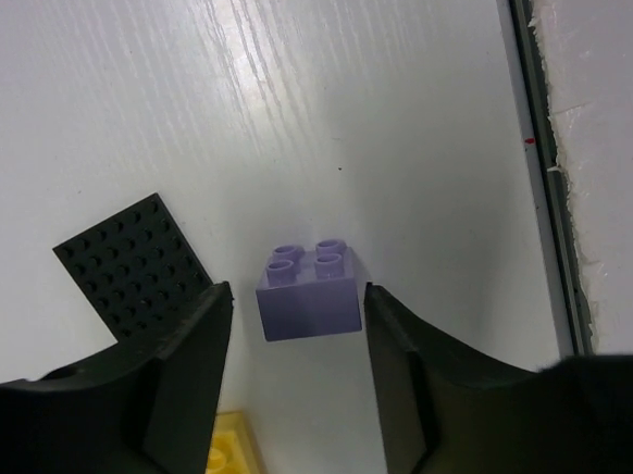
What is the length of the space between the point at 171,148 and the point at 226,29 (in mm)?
44

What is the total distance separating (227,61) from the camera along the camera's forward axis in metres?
0.143

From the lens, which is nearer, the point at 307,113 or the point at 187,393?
the point at 187,393

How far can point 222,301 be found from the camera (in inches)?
5.23

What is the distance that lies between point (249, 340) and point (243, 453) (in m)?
0.048

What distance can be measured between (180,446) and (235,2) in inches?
5.10

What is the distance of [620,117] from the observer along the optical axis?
0.138 metres

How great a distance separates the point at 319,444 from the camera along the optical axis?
7.34 inches

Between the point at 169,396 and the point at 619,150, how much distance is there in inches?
6.07

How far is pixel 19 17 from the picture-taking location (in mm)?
141

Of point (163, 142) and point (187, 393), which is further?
point (163, 142)

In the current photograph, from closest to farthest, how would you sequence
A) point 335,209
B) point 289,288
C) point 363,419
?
1. point 289,288
2. point 335,209
3. point 363,419

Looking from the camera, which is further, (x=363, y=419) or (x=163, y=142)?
(x=363, y=419)

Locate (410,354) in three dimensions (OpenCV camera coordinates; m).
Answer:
(0.019, 0.023, 0.084)

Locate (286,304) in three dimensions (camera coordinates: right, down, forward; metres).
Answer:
(-0.009, 0.021, 0.134)

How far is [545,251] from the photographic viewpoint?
158 mm

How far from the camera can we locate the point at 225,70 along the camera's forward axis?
14.4 centimetres

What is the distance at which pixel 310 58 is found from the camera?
0.142 meters

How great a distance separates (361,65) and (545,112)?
0.208ft

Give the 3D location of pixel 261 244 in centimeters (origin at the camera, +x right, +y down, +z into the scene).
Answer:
(-2.1, 0.3, 16.1)

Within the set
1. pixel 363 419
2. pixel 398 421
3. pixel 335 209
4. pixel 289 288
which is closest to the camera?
pixel 398 421

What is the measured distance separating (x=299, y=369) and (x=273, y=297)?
2.19 inches

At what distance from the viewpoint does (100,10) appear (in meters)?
0.139
